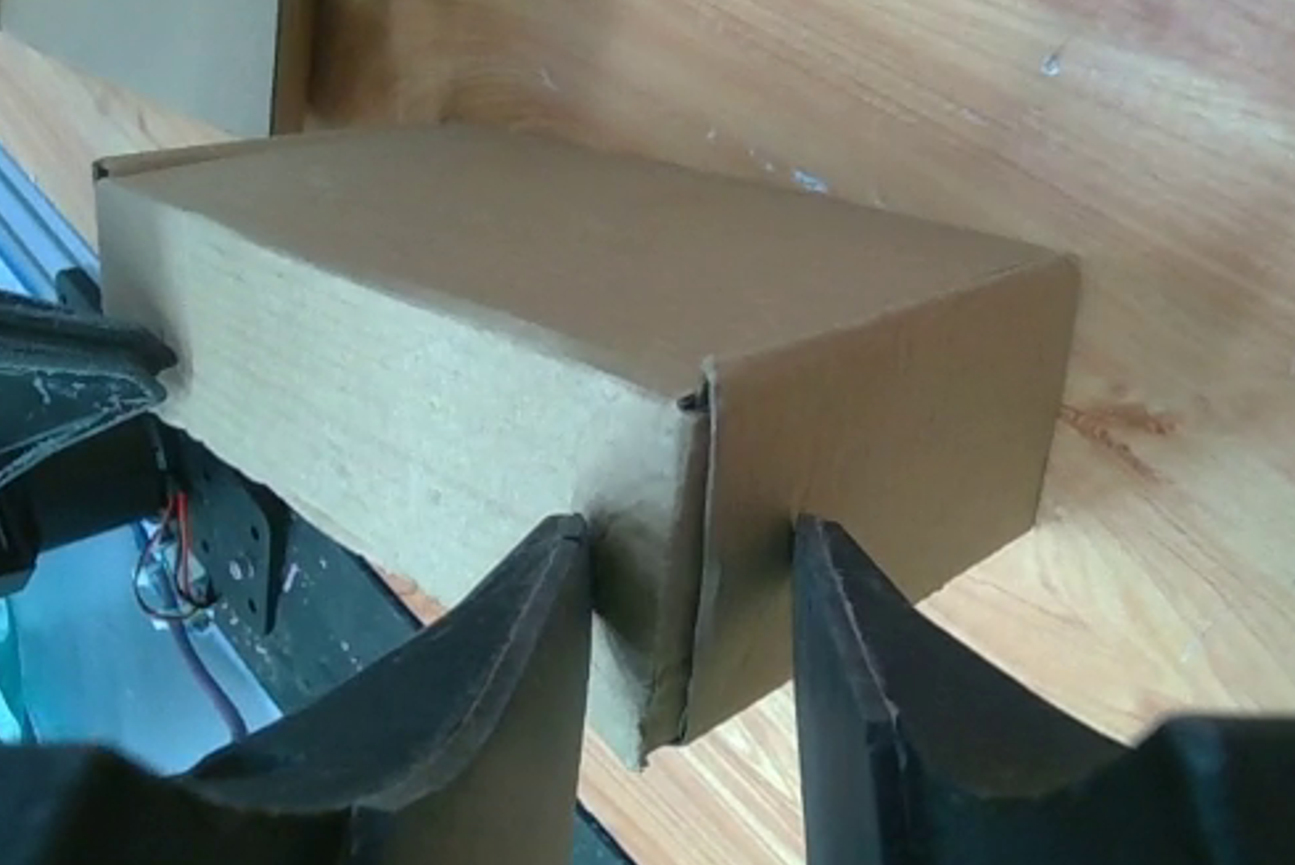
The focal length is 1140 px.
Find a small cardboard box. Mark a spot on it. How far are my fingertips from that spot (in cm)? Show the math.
Where the fingertips would meet: at (643, 546), depth ≈ 14.9 cm
Small cardboard box: at (508, 329), depth ≈ 15.1 cm
Ahead = object depth − fingertip depth = 15.1 − 14.9 = 0.2 cm
Right of the fingertips ≈ -1.8 cm
Down from the fingertips ≈ -2.8 cm
Total distance = √(ahead² + right² + down²) = √(0.2² + (-1.8)² + (-2.8)²) = 3.3 cm
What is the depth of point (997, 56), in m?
0.19
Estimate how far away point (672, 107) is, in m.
0.24
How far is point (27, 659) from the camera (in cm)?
82.1
